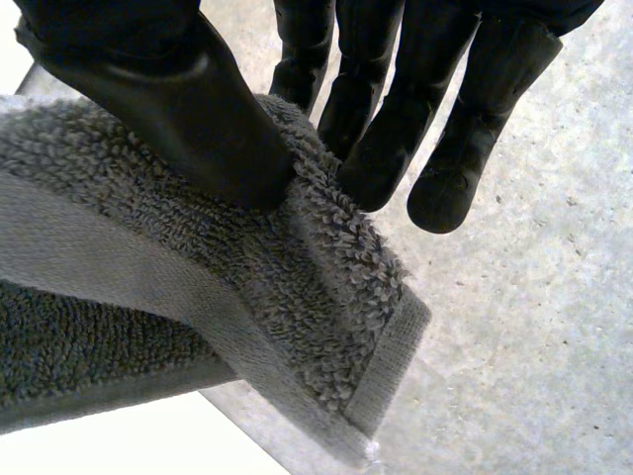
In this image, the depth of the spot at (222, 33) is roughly 0.756 metres.
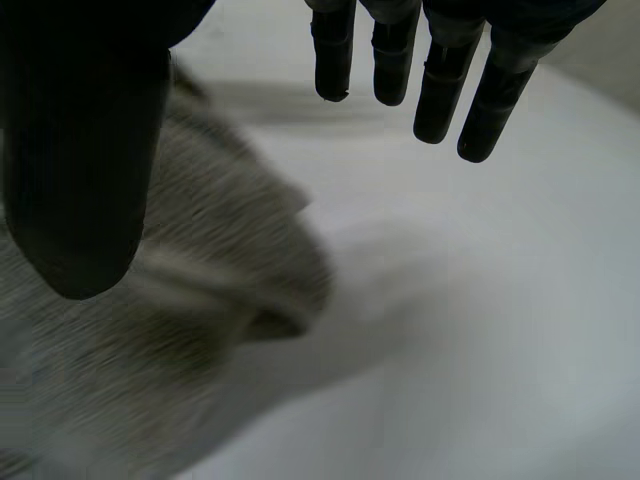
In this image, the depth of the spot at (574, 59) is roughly 0.658 metres.
